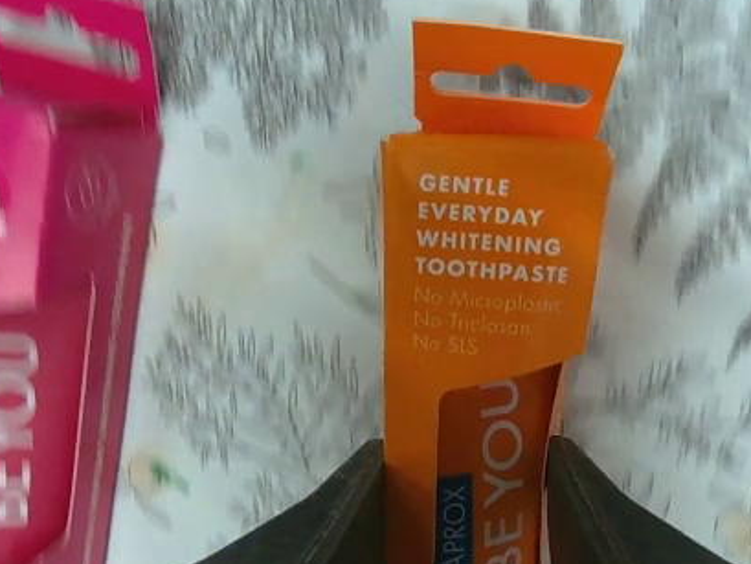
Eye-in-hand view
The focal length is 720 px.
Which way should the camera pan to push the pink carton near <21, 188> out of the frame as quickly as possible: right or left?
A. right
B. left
A
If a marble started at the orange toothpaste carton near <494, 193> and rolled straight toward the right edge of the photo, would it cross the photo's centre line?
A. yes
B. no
B
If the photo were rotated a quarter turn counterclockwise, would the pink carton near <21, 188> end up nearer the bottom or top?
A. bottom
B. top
A
